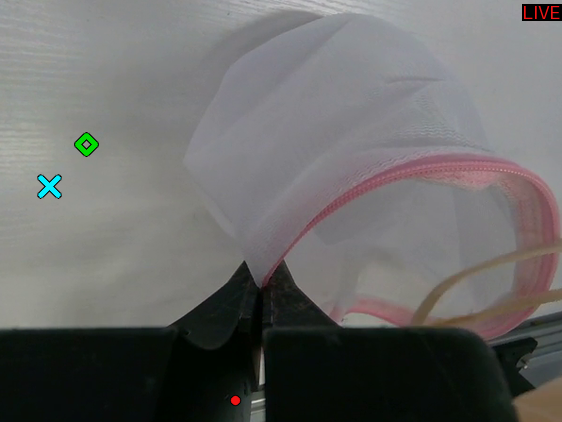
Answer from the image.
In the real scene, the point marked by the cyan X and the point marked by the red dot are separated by 18.2cm, point to point.
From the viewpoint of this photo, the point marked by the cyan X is 19.2cm away.
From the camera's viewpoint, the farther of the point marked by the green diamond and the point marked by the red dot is the point marked by the green diamond.
